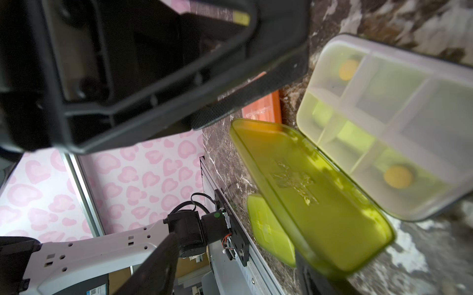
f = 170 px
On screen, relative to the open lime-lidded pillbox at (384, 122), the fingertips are lower.
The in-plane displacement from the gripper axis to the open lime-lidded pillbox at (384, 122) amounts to 7.6cm right and 6.1cm up.
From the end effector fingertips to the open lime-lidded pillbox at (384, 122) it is 9.9cm.
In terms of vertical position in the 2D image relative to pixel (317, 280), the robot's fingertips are further up.
